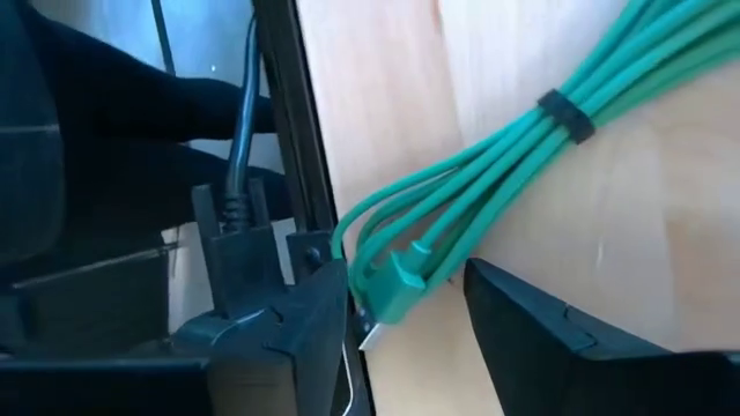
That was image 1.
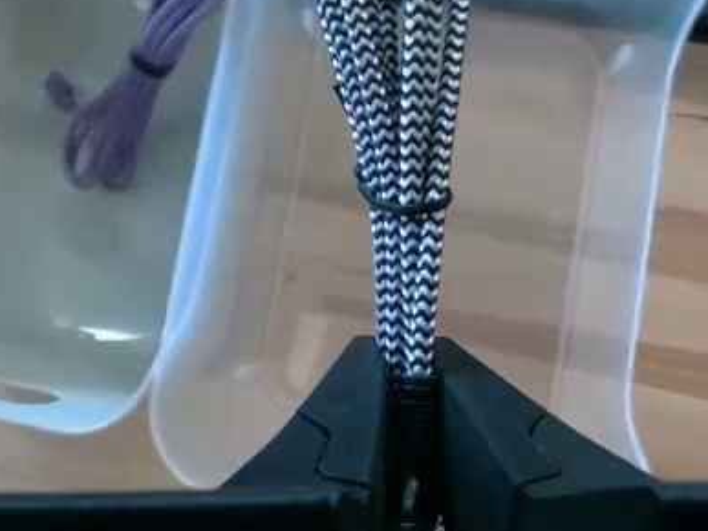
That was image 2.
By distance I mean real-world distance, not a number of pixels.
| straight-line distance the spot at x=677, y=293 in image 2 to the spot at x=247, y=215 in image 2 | 17.2cm |
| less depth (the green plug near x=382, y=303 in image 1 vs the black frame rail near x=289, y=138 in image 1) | The green plug |
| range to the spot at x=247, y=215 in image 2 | 24.5cm |
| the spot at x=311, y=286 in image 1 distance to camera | 8.5cm |
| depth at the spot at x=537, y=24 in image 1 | 8.0cm |
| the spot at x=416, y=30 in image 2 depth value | 8.2cm |
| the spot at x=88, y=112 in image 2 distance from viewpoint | 22.9cm |
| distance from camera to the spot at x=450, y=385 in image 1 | 10.8cm |
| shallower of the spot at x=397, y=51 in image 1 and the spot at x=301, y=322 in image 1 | The spot at x=301, y=322 in image 1 |
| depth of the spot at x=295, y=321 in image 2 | 24.5cm |
